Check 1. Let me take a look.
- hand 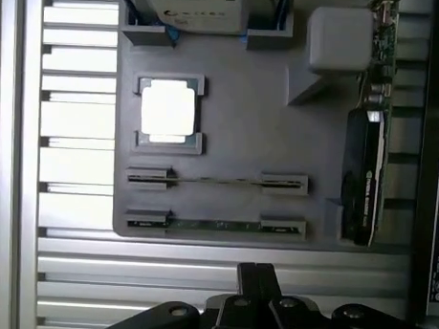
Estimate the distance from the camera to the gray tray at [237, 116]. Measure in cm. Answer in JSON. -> {"result_cm": 31.3}
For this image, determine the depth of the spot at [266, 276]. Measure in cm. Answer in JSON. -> {"result_cm": 14.1}
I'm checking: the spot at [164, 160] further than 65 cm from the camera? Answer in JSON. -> {"result": false}
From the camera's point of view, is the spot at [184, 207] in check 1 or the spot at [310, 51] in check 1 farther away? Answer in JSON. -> {"result": "spot at [184, 207] in check 1"}
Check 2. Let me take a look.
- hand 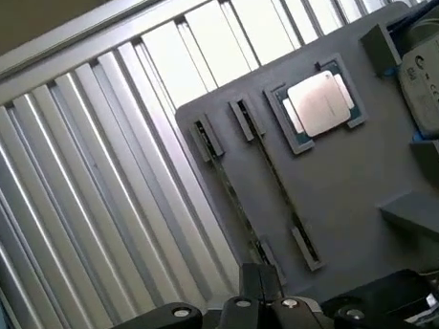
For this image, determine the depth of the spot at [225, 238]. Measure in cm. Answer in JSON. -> {"result_cm": 31.5}
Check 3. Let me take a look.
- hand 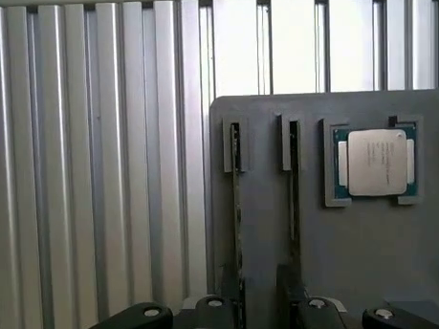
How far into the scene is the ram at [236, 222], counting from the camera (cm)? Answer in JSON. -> {"result_cm": 23.4}
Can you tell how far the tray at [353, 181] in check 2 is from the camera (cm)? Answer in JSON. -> {"result_cm": 30.3}
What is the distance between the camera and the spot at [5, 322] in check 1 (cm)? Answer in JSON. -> {"result_cm": 33.6}
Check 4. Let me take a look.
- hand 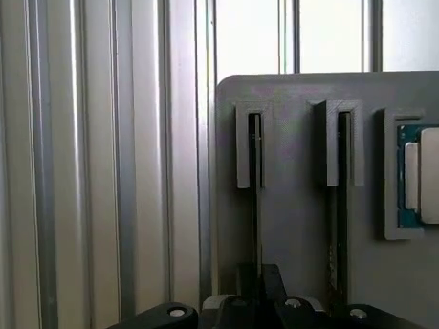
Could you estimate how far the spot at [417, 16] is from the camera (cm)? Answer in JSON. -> {"result_cm": 17.7}
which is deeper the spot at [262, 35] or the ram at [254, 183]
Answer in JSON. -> {"result": "spot at [262, 35]"}
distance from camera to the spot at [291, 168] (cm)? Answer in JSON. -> {"result_cm": 17.3}
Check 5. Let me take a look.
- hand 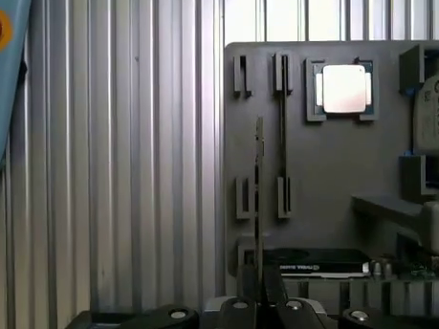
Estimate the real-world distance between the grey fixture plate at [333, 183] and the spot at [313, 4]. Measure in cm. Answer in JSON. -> {"result_cm": 17.0}
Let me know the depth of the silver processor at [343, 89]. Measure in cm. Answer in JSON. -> {"result_cm": 33.1}
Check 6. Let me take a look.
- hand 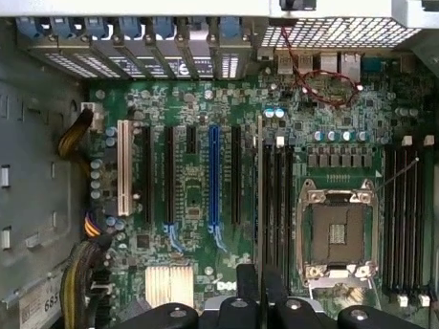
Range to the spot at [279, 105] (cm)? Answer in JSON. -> {"result_cm": 35.0}
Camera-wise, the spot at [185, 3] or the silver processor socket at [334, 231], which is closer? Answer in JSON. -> {"result": "spot at [185, 3]"}
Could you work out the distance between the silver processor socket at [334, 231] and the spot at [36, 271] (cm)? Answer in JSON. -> {"result_cm": 25.5}
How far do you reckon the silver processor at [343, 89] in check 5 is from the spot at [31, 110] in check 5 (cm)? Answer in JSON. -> {"result_cm": 28.9}
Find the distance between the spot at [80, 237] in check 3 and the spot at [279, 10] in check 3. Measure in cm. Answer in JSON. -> {"result_cm": 21.2}
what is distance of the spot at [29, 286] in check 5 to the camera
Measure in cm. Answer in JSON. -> {"result_cm": 35.4}
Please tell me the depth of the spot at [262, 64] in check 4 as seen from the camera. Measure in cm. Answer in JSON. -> {"result_cm": 17.9}
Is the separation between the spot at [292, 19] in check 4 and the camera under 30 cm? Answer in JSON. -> {"result": true}
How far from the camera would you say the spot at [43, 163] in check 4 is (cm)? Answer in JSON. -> {"result_cm": 18.5}
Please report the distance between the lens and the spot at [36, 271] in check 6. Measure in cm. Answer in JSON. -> {"result_cm": 27.4}
